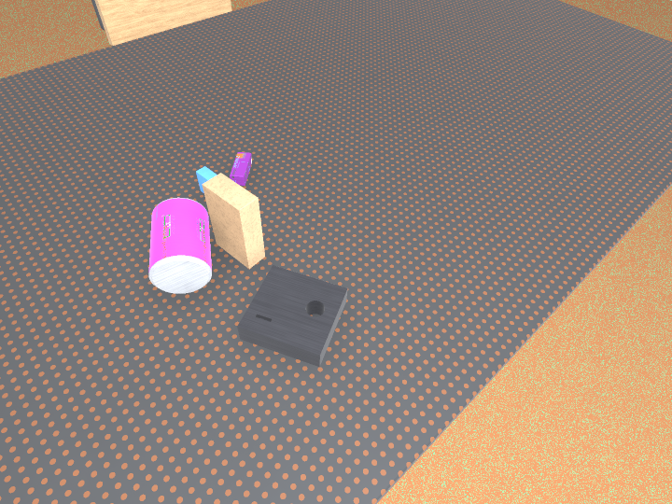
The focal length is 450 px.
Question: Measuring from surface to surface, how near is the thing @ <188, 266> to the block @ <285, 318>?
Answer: 6 centimetres

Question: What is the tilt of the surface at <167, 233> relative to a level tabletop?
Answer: 13°

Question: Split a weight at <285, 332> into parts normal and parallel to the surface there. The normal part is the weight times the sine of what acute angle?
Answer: 90°

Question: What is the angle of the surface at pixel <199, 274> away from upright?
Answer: 0°

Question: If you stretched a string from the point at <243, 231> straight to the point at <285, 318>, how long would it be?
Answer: 12 centimetres

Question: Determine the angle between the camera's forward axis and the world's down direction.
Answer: 40°

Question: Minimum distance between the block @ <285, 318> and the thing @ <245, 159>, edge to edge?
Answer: 19 centimetres

